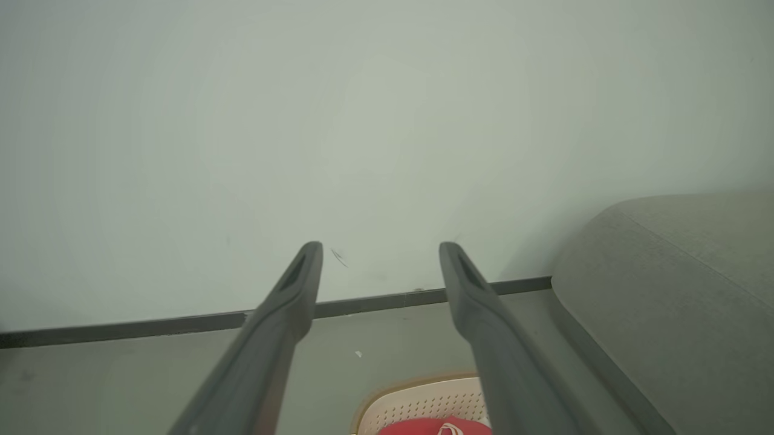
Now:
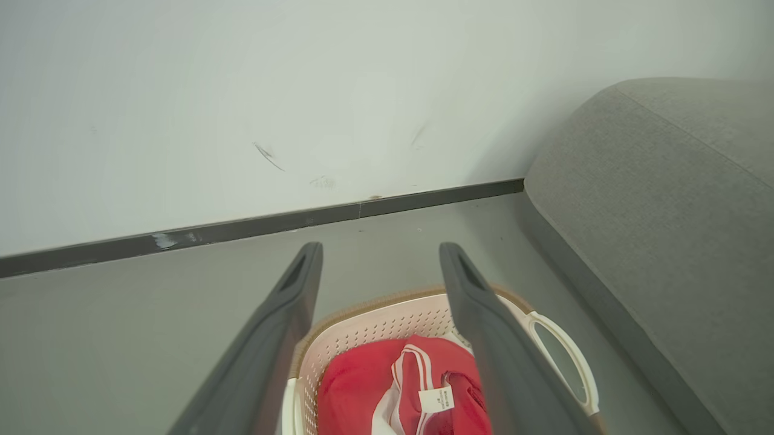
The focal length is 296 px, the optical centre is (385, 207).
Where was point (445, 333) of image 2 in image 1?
[480, 418]
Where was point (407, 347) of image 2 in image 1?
[445, 424]
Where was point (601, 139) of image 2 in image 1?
[608, 248]
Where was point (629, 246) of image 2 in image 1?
[644, 343]
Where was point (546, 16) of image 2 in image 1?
[551, 155]
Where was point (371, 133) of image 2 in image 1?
[417, 239]
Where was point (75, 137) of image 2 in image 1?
[212, 238]
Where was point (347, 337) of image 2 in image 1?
[394, 410]
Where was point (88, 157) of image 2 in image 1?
[215, 251]
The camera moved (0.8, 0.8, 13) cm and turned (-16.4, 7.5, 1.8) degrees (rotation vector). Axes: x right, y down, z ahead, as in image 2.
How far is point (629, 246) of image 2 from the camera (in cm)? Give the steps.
Match in image 1: (644, 343)
Lens distortion: too large to triangulate
Depth: about 38.8 cm
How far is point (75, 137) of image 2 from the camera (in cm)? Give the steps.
Match in image 1: (212, 238)
Lens distortion: too large to triangulate
Depth: about 34.9 cm
